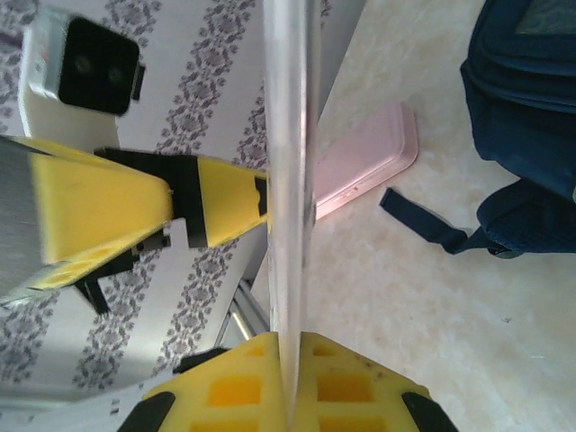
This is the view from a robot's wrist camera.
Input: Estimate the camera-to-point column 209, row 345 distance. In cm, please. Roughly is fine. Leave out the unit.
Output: 73
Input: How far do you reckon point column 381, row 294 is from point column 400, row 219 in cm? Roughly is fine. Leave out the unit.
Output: 8
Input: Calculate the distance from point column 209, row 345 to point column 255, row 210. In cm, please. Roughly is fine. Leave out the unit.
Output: 60
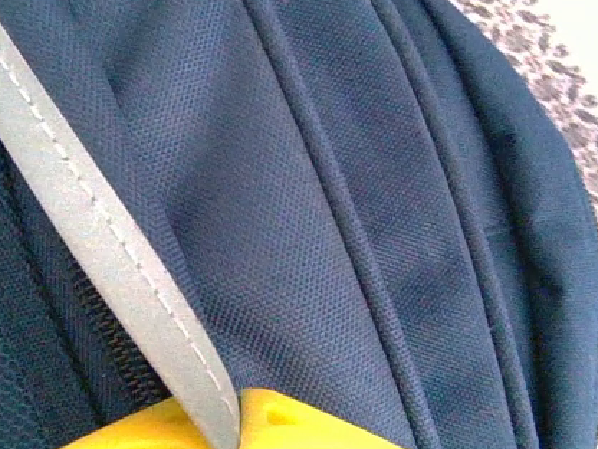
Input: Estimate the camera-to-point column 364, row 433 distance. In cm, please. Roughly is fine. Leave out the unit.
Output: 8
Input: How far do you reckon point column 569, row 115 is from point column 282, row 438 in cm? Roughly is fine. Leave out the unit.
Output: 63
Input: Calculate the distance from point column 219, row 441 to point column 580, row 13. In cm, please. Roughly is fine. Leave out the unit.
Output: 61
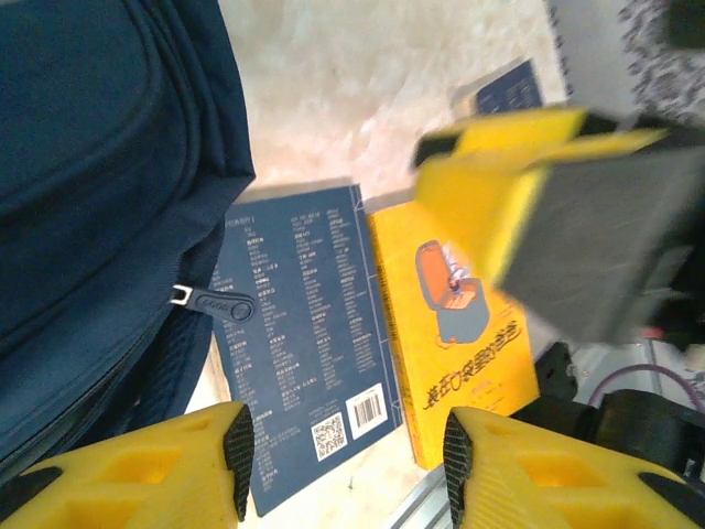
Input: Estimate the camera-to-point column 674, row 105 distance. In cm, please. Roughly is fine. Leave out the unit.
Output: 48
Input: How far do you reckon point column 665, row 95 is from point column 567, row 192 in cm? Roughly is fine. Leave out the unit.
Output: 52
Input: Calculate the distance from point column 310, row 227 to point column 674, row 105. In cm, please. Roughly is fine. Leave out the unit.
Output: 47
